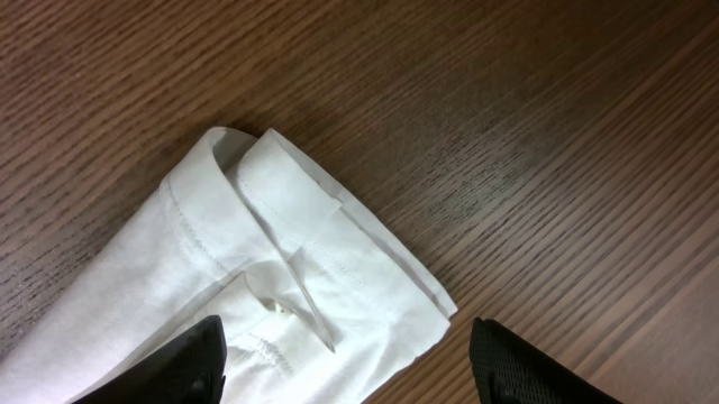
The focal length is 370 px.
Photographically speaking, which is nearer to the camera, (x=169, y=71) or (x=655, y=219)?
(x=169, y=71)

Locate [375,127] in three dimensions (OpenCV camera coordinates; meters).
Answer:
(0.009, -0.033, 0.163)

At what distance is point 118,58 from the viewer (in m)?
0.133

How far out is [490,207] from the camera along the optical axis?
0.611ft

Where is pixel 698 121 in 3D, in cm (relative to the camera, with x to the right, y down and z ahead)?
(20.0, -4.6, 21.1)

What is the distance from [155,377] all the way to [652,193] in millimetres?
261

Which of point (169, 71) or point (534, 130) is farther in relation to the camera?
point (534, 130)

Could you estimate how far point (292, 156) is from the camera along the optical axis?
135 millimetres

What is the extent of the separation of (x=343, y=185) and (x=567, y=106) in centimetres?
12.4

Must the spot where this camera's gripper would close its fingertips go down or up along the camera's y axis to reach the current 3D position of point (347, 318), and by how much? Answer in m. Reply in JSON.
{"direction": "down", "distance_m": 0.022}

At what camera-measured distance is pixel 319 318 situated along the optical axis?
17.2 cm

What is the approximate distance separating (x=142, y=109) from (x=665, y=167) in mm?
274

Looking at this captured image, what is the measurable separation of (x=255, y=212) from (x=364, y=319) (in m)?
0.076

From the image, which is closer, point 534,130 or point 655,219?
point 534,130

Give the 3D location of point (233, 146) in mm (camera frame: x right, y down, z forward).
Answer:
(-48, -21, 144)

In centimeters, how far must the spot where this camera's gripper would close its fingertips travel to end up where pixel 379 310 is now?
8.6

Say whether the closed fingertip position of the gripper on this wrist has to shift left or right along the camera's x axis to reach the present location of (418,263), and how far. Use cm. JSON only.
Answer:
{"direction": "right", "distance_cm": 3.0}

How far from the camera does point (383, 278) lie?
17.4cm

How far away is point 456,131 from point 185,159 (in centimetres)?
11.9

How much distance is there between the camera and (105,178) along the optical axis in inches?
5.48

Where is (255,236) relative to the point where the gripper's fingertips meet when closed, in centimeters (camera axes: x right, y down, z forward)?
(-4.1, -2.0, 5.4)

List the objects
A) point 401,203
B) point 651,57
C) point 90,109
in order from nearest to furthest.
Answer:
1. point 90,109
2. point 401,203
3. point 651,57

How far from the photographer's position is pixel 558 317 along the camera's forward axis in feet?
0.699

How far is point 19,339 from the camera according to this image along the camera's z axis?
14.2 cm

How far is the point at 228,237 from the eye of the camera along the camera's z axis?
0.485 feet

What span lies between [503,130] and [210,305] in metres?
0.160

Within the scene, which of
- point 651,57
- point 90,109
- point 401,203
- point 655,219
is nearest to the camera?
point 90,109
